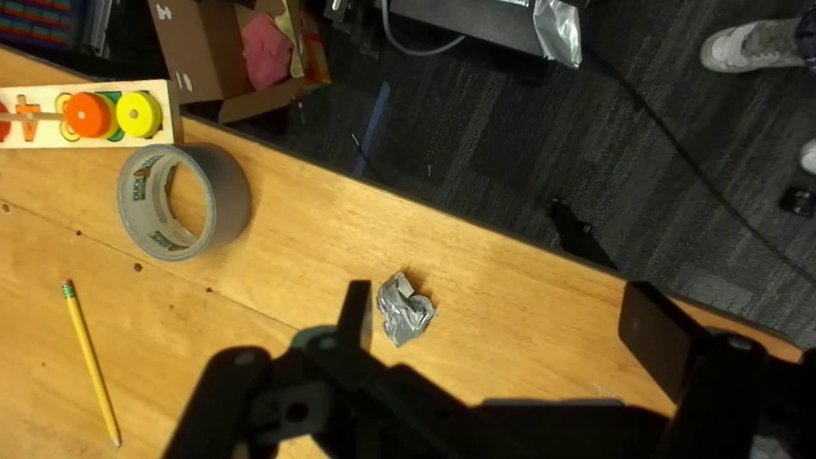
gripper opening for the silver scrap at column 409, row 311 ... 1.9 inches
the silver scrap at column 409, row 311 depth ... 14.3 inches
